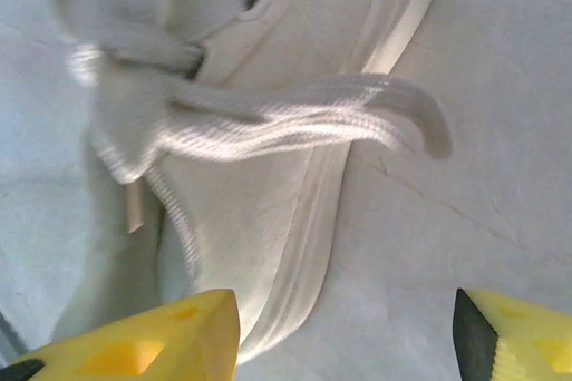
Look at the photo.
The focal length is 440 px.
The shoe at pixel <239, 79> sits 7.1 centimetres from the gripper's fingertips.
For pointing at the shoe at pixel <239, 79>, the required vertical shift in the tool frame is up.
